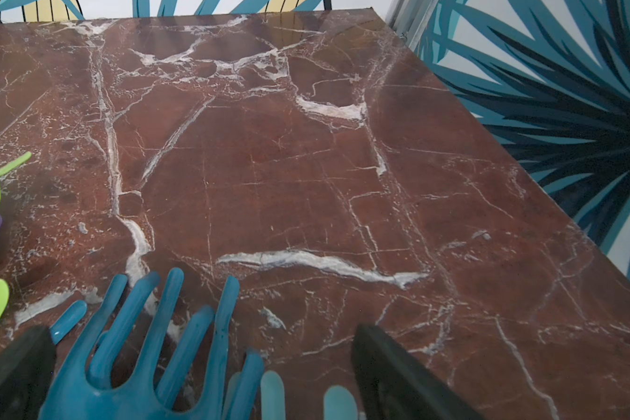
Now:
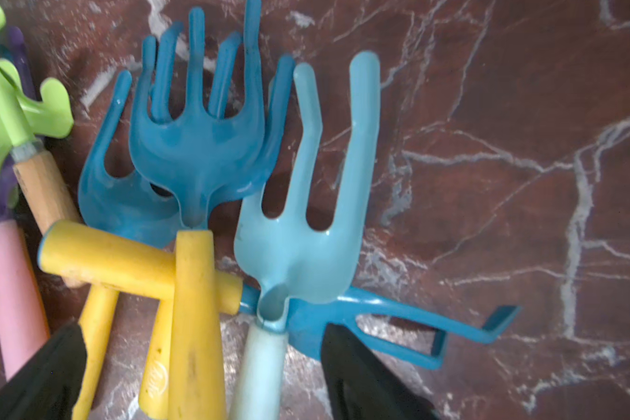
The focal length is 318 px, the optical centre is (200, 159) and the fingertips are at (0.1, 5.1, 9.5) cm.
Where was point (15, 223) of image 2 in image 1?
out of view
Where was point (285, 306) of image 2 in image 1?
out of view
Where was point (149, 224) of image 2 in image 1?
out of view
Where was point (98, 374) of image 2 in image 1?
out of view
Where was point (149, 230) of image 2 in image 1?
out of view
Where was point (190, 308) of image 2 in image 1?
out of view
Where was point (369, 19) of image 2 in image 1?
[338, 344]
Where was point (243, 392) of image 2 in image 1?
out of view
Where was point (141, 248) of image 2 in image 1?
out of view
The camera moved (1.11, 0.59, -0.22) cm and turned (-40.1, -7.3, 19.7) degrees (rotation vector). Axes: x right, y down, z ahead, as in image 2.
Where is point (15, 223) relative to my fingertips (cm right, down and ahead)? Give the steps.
In image 1: out of view, so can't triangulate
Depth by eye ~ 20.2 cm
Right of the camera ~ -11.8 cm
Down from the camera ~ 3.8 cm
Offset = (right, down, depth) - fingertips = (-11.8, 3.8, 20.2) - (0.1, 5.1, 9.5) = (-11.9, -1.3, 10.7) cm
Between the fingers? no
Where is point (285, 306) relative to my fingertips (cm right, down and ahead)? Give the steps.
In image 1: out of view, so can't triangulate
Depth by eye ~ 14.5 cm
Right of the camera ~ 3.9 cm
Down from the camera ~ 6.3 cm
Offset = (right, down, depth) - fingertips = (3.9, 6.3, 14.5) - (0.1, 5.1, 9.5) = (3.8, 1.2, 5.0) cm
Between the fingers? no
